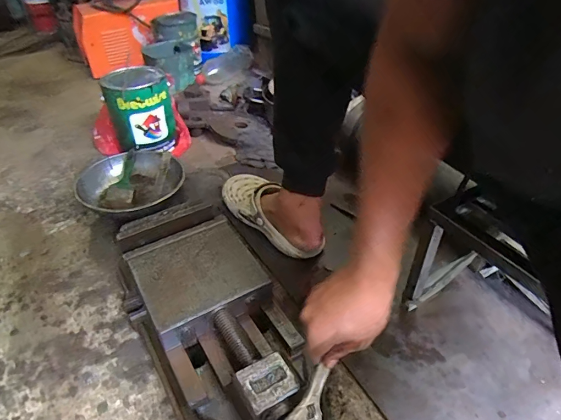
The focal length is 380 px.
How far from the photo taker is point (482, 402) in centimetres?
54.0

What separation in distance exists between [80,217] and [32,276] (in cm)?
18.8

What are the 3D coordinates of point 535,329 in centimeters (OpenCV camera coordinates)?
(41.1, 19.5, 64.3)

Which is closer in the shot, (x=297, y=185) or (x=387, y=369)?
(x=387, y=369)

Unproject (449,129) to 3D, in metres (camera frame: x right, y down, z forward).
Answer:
(0.147, -0.070, 0.353)

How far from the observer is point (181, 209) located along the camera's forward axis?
69.9 centimetres

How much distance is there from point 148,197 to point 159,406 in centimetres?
54.8

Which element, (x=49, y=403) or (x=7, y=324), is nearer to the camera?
(x=49, y=403)

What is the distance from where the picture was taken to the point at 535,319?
2.153 feet

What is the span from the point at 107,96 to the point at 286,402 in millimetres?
873

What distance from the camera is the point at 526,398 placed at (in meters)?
0.55

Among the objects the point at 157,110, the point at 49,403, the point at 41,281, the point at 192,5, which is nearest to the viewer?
the point at 49,403

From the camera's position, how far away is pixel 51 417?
1.697 feet

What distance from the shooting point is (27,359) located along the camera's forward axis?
0.59m

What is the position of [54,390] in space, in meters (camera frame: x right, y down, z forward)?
(-0.348, 0.278, 0.550)

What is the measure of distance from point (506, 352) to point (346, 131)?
0.42 meters

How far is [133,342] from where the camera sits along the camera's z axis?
0.61m

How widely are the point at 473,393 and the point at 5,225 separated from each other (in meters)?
1.01

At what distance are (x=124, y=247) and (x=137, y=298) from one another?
0.09 m

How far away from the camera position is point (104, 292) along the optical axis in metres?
0.70

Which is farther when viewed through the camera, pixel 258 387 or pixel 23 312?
pixel 23 312

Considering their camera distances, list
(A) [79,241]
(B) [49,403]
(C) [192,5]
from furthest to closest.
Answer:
(C) [192,5] → (A) [79,241] → (B) [49,403]

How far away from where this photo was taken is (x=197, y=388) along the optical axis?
1.630ft
